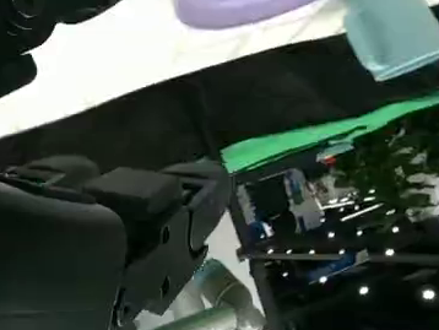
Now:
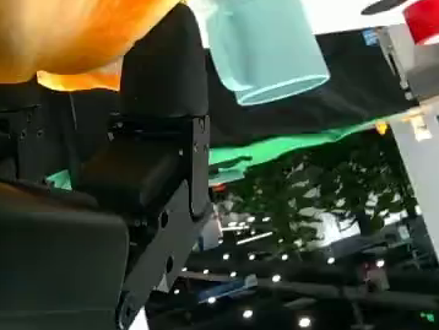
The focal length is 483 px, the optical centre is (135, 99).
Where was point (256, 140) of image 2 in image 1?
[373, 109]
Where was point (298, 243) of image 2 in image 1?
[409, 213]
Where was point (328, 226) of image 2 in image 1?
out of view
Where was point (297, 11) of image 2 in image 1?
[416, 0]
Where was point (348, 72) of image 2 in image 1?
out of view
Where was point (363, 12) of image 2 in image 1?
out of view
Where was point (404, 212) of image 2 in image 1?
out of view
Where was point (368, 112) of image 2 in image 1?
out of view
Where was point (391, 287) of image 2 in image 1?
out of view
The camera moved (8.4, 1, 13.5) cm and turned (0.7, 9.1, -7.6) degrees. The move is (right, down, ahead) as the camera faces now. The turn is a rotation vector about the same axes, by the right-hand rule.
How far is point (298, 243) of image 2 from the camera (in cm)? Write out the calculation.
In image 1: (409, 213)
Lens distortion: small
Corrected for the turn = (409, 213) rotated by (-0.7, -9.1, 7.6) degrees = (300, 239)
Disparity in y = 239 - 243 = -4 px, too small to triangulate
Estimated depth ≈ 405.8 cm
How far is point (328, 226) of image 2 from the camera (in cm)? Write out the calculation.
In image 1: out of view, so can't triangulate
Estimated depth ≈ 400.9 cm
